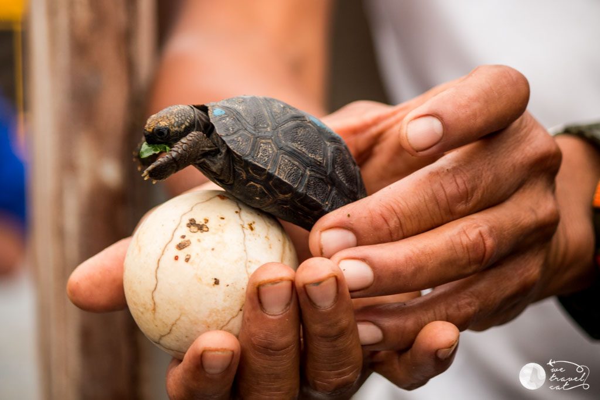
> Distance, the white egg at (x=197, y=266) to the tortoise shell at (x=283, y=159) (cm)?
4.3 cm
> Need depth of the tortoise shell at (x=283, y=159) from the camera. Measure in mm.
253 mm
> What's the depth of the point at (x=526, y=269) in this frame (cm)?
28.4 cm
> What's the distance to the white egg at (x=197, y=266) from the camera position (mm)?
246 mm
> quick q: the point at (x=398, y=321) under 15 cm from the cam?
No
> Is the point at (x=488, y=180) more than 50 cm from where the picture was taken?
No
